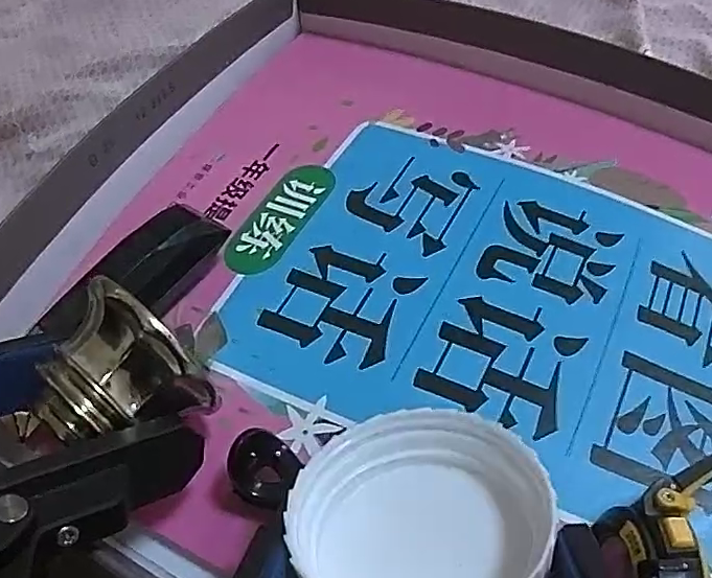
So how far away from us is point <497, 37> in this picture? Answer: 24.3cm
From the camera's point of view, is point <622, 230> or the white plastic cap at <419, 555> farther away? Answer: Point <622, 230>
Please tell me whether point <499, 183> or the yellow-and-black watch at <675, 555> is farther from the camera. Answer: Point <499, 183>
